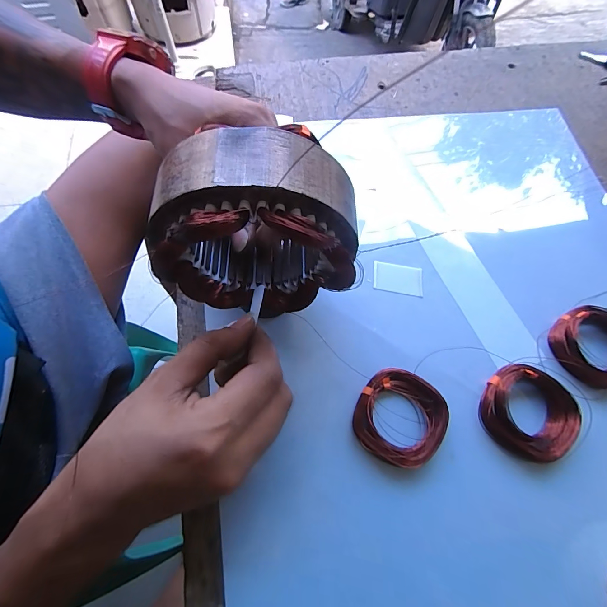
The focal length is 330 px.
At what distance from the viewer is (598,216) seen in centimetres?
32.8

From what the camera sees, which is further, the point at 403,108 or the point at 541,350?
the point at 403,108

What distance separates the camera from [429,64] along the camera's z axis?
413mm

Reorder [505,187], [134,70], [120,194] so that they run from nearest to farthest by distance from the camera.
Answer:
[134,70]
[505,187]
[120,194]

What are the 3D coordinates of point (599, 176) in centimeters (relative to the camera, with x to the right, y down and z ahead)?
(31.6, -13.5, 35.3)

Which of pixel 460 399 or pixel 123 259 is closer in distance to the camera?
pixel 460 399

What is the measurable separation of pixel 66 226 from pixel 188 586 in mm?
419

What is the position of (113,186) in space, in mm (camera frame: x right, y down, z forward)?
(-253, -156, 440)

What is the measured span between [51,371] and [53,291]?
98mm

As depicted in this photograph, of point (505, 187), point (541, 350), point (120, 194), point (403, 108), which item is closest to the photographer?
point (541, 350)

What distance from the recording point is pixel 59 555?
0.556 feet

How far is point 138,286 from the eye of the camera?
976 millimetres

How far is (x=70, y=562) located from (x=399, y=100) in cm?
48.8

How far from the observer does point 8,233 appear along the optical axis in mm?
421

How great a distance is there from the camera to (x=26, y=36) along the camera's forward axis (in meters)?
0.24

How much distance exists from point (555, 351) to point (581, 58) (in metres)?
0.42

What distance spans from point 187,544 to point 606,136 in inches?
22.42

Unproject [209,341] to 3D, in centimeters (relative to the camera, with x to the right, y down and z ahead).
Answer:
(-5.5, 2.2, 19.5)

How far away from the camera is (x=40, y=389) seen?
14.14 inches

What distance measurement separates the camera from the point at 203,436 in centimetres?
15.6

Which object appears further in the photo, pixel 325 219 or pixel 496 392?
pixel 496 392

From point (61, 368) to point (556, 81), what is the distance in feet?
2.28

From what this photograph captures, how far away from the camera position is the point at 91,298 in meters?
0.43
